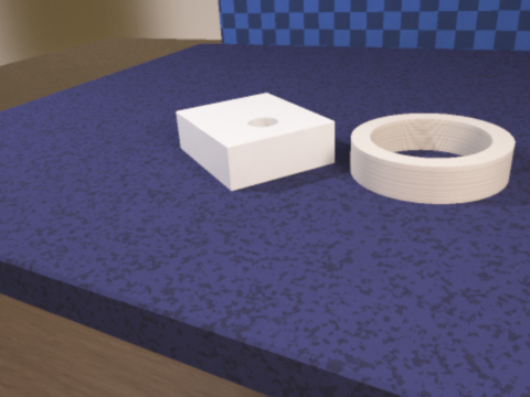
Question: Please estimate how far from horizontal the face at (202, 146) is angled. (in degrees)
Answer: 90°

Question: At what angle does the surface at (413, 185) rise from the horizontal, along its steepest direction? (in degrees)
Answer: 90°

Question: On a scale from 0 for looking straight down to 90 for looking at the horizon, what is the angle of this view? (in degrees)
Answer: 64°

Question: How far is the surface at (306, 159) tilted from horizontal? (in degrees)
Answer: 90°

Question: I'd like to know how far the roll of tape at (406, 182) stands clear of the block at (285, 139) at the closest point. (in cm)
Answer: 1.2 centimetres

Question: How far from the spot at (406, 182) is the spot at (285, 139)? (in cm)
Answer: 8.5 centimetres

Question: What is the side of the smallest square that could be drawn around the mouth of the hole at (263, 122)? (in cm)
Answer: 2.2 centimetres

